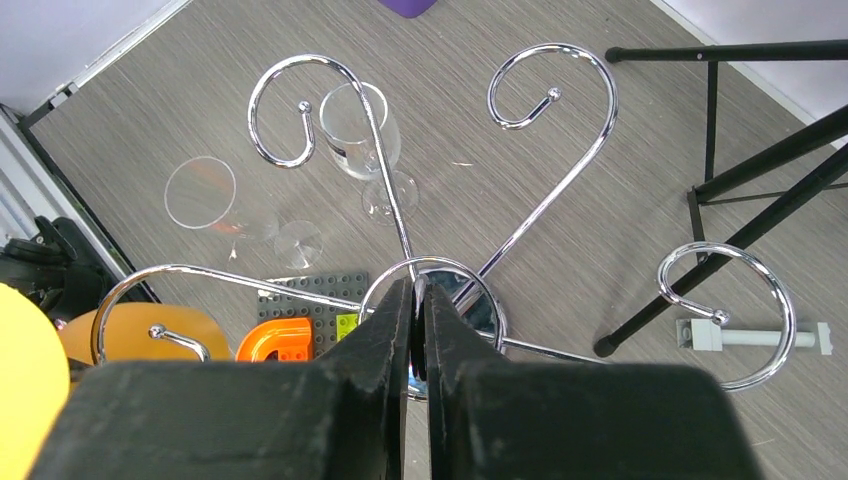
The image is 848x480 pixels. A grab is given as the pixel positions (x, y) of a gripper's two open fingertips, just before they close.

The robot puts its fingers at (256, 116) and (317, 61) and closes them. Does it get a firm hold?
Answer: No

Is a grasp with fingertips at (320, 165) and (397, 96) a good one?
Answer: Yes

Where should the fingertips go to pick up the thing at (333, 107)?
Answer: [[309, 133], [372, 77]]

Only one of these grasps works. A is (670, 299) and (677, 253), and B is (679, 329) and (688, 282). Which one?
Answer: B

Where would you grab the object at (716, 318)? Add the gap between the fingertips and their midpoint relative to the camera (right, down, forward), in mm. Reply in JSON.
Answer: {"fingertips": [[690, 278], [693, 336]], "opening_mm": 52, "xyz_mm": [240, 59, 387]}

